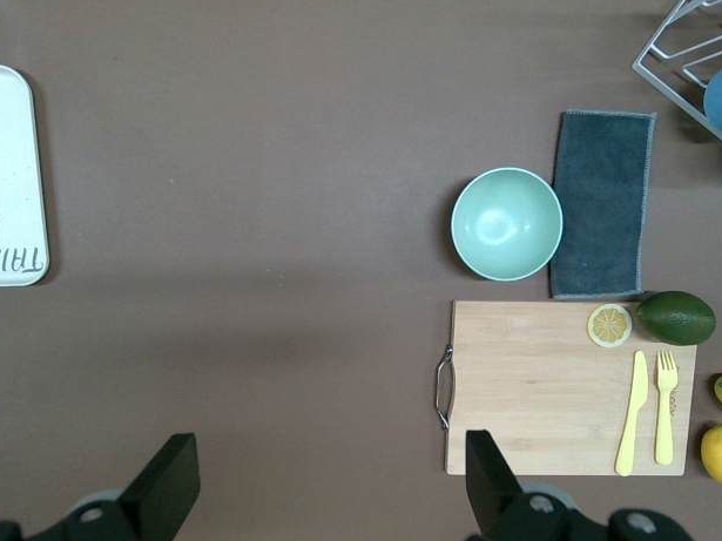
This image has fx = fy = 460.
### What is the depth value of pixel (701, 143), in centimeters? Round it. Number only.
58

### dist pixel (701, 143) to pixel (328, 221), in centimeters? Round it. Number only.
49

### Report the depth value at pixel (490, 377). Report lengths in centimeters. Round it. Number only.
59

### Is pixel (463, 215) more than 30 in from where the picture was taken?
No.

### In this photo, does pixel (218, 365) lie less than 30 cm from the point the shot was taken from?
No.

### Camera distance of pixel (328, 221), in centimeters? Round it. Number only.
58

